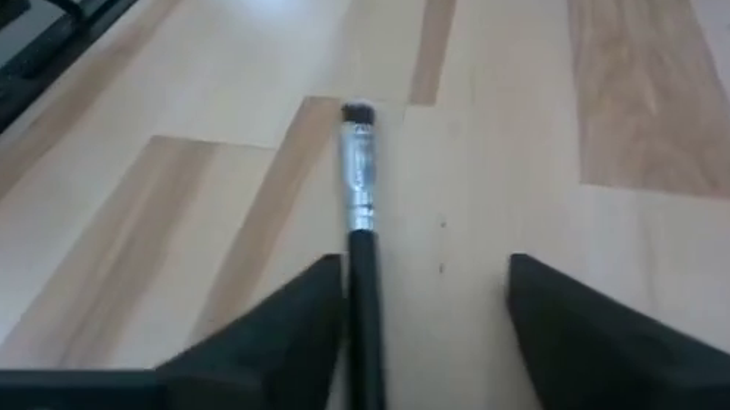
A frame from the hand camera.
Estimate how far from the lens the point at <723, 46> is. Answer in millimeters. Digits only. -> 129
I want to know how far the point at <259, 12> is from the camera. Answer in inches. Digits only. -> 5.9
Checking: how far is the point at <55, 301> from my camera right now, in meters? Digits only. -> 0.094
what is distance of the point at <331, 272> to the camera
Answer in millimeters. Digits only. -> 83
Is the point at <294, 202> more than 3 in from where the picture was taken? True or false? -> True.
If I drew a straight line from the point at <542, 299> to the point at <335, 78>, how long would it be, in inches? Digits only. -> 3.1
